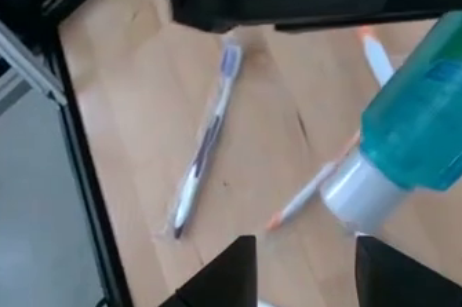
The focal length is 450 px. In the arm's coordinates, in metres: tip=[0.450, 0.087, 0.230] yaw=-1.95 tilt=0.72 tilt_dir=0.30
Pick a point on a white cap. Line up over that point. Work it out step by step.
White cap: at (362, 194)
Going straight down, the gripper lands at: (448, 259)
Gap right in the picture: about 0.006 m, after correcting for the viewing angle (in raw pixels, the point is left of the landing spot)
Gap up in the picture: about 0.017 m
Picture right, in the arm's axes = (cos(yaw), sin(yaw)) = (cos(-1.95), sin(-1.95)) = (-0.370, -0.929)
Picture up, in the arm's axes = (-sin(yaw), cos(yaw)) = (0.929, -0.370)
Move = gap right * picture right + gap up * picture up = 0.006 * (-0.370, -0.929) + 0.017 * (0.929, -0.370) = (0.014, -0.012) m
Goal = tip + move = (0.450, 0.087) + (0.014, -0.012) = (0.464, 0.075) m
Distance to move = sqrt(0.014^2 + (-0.012)^2) = 0.018 m
Already lined up (within 0.02 m)? 0.018 < 0.02, so yes
